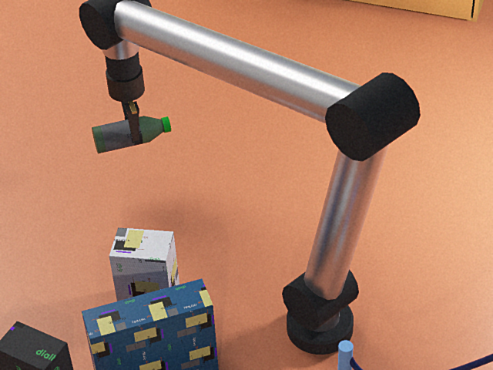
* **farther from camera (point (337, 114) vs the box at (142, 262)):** box at (142, 262)
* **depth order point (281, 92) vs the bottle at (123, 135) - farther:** bottle at (123, 135)
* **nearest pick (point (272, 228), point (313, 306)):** point (313, 306)
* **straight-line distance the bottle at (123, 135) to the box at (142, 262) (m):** 0.31
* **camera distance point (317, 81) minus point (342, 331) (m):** -0.33
